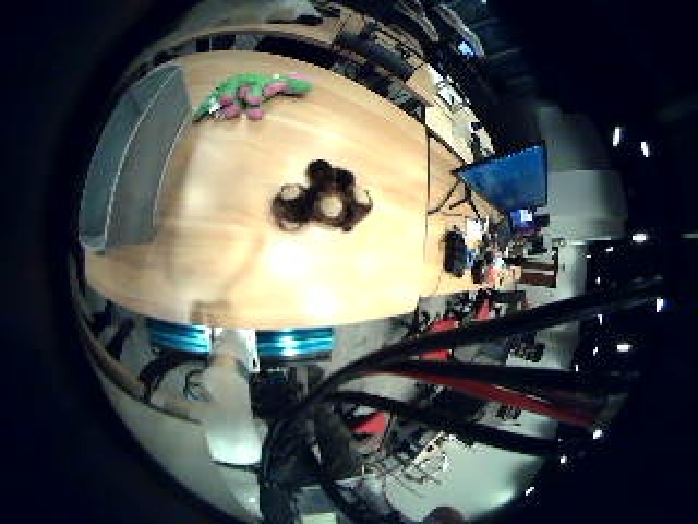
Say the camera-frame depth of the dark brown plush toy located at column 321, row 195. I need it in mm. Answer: ~237 mm
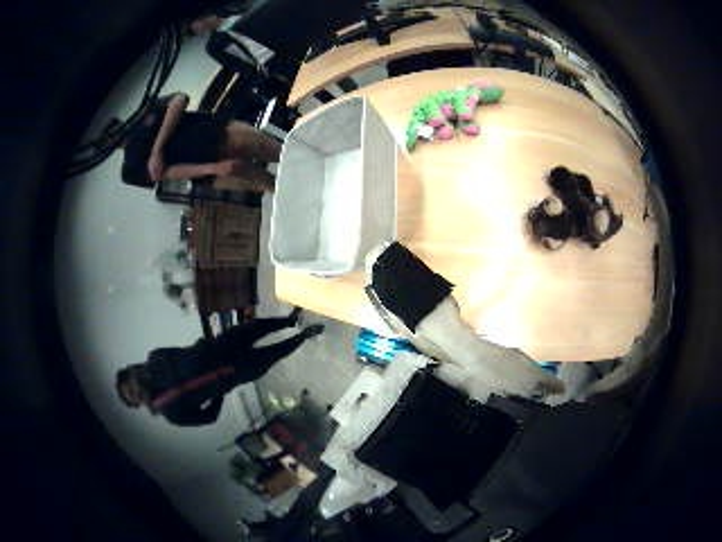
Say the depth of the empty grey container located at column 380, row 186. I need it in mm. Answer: ~294 mm
